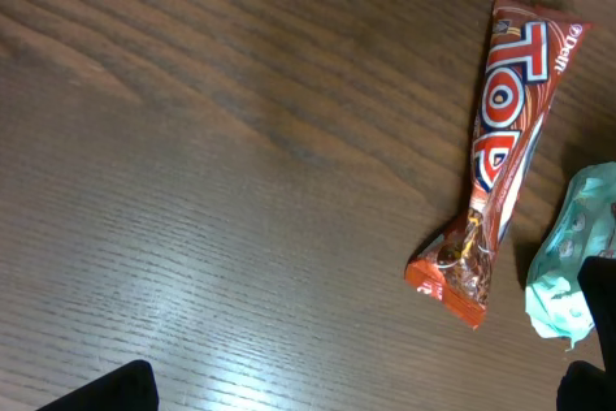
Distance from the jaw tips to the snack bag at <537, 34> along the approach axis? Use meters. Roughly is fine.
Close to 0.17 meters.
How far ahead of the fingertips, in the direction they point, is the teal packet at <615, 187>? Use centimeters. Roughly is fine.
Approximately 16 centimeters.
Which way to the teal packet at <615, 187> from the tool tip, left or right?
Right, as far as I can tell.
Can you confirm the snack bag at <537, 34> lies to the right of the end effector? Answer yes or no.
yes
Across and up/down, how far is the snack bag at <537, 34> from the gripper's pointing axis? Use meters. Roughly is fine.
The gripper should go 0.09 meters to the right and 0.07 meters up.
